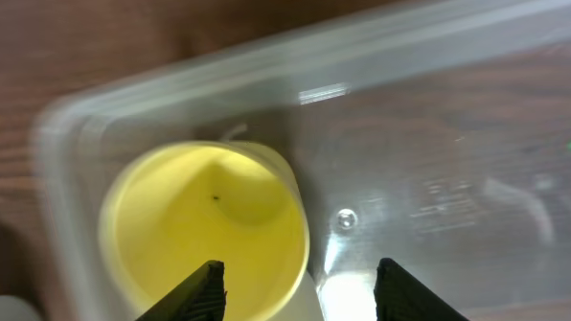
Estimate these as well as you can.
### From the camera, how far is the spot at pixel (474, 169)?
Close to 19 cm.

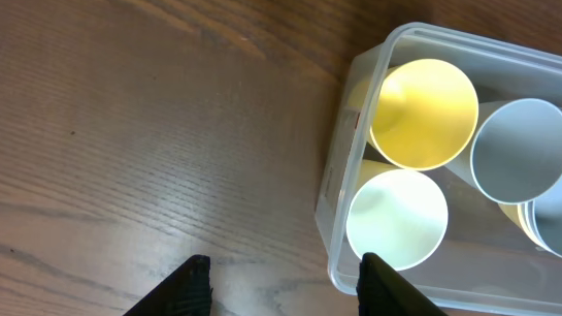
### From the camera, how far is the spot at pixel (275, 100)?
Close to 30 cm.

